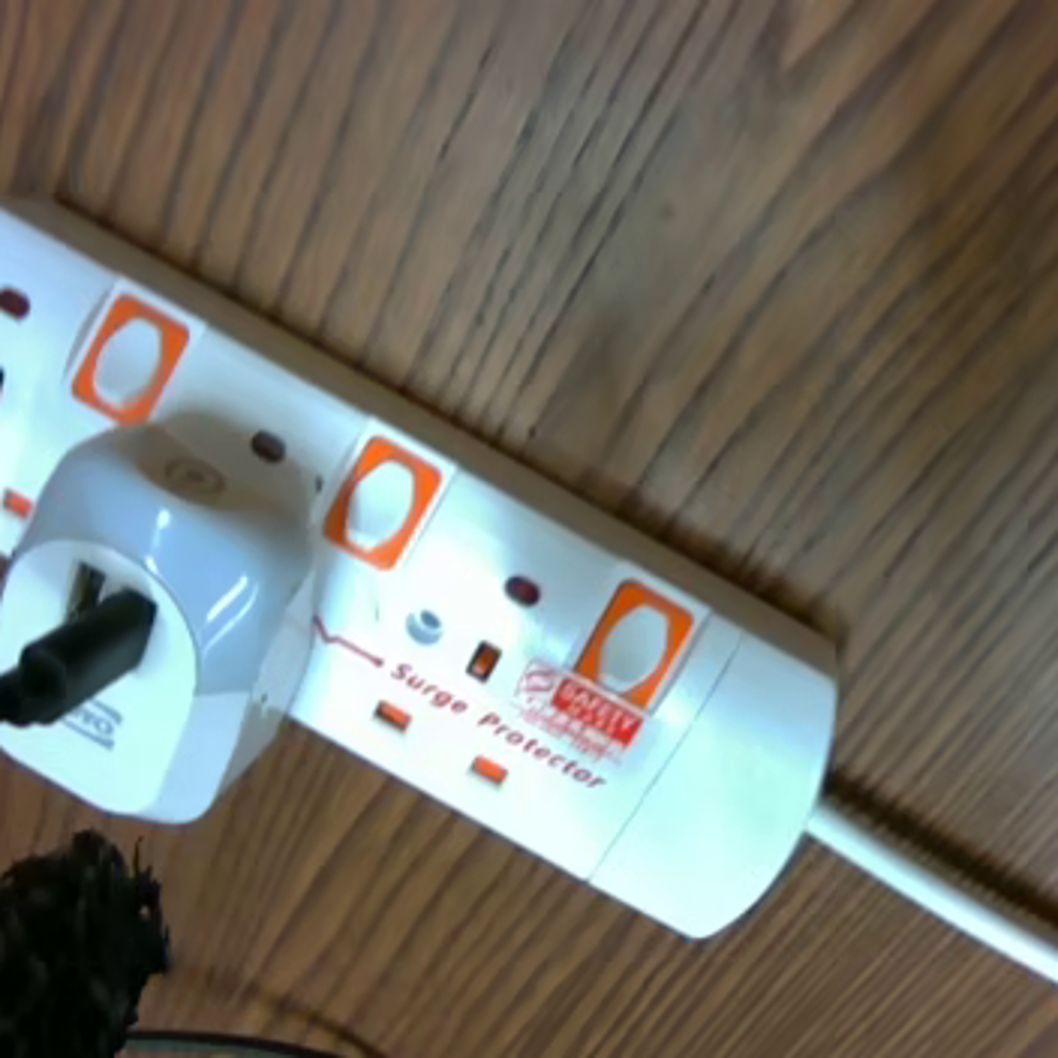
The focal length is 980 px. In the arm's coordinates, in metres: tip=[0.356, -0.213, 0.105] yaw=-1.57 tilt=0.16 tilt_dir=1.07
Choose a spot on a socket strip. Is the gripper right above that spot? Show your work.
Socket strip: at (554, 674)
Spot straight below the gripper: (716, 522)
Gap right in the image ~ -0.028 m
Gap up in the image ~ -0.023 m
Image right, in the arm's axes = (cos(yaw), sin(yaw)) = (cos(-1.57), sin(-1.57)) = (0.001, -1.000)
Image up, in the arm's axes = (-sin(yaw), cos(yaw)) = (1.000, 0.001)
Move = gap right * image right + gap up * image up = -0.028 * (0.001, -1.000) + (-0.023) * (1.000, 0.001) = (-0.023, 0.028) m
New position = tip + move = (0.356, -0.213) + (-0.023, 0.028) = (0.333, -0.185) m
Distance to move = sqrt((-0.023)**2 + 0.028**2) = 0.036 m
Lined up (within 0.02 m)? 0.036 >= 0.02, so no
